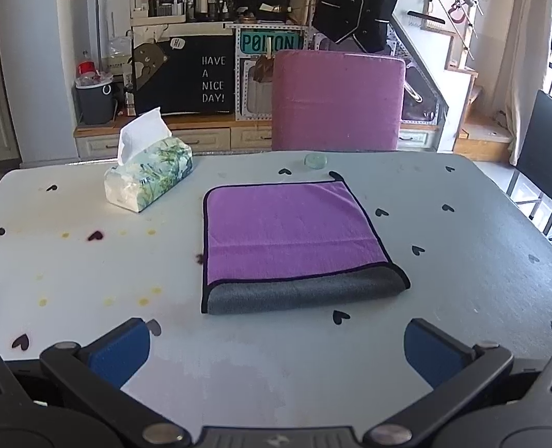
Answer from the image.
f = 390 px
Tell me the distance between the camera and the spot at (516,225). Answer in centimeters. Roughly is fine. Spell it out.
seventy-two centimetres
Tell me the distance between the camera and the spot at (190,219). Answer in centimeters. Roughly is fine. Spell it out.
sixty-seven centimetres
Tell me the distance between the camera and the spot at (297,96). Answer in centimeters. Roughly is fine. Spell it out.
one hundred ninety-eight centimetres
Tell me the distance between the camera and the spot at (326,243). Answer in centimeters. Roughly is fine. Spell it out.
sixty-four centimetres
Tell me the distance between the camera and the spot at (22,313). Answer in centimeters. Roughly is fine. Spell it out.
forty-seven centimetres
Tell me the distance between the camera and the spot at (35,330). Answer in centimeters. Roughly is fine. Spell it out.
forty-five centimetres
